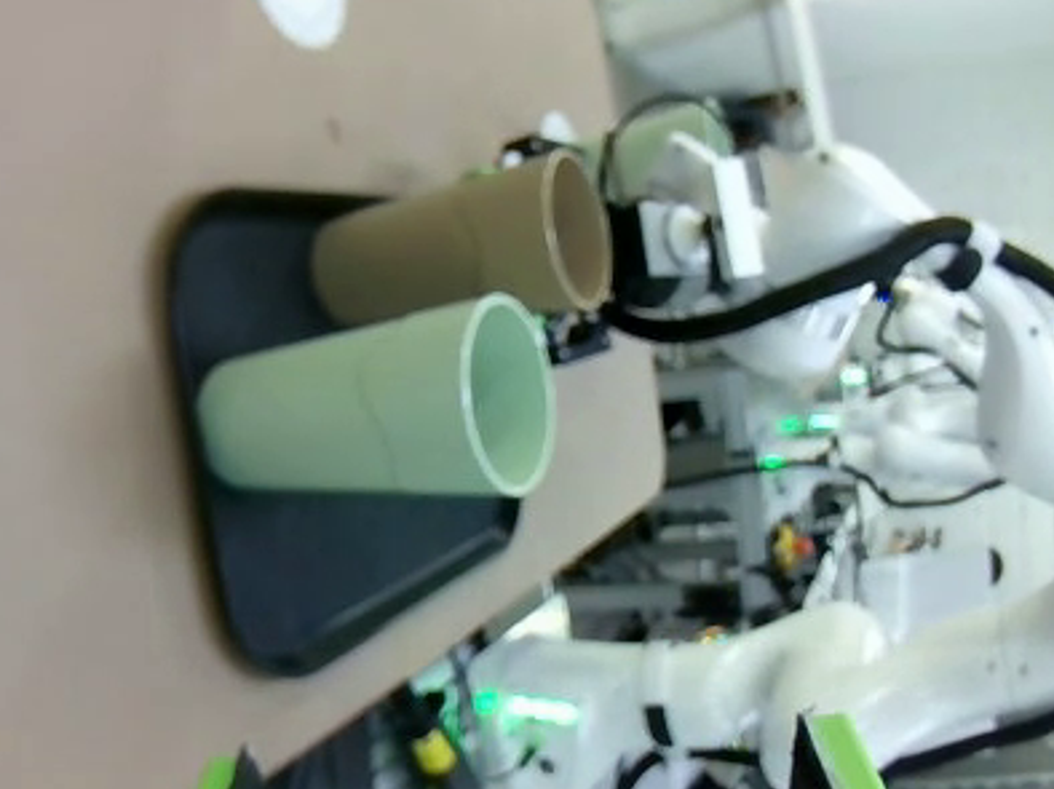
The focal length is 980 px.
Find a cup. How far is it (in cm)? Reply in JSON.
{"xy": [429, 402], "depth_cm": 39.0}
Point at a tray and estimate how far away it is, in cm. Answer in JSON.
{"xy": [317, 568], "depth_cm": 54.7}
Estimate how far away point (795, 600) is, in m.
2.35
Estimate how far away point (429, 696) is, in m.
0.85
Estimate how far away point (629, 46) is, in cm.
363.0
